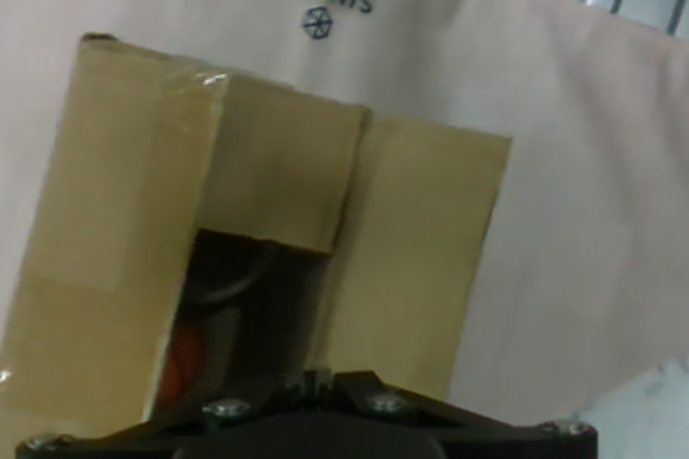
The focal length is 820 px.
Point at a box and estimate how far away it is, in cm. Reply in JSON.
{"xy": [205, 156], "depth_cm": 27.0}
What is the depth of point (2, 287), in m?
0.416
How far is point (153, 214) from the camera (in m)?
0.272
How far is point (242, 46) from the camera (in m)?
0.439
